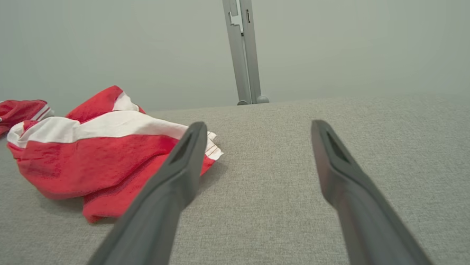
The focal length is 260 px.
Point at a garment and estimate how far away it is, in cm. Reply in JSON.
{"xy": [91, 153], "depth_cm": 26.3}
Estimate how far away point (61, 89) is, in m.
0.844
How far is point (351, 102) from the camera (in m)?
0.458
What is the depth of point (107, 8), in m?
0.723
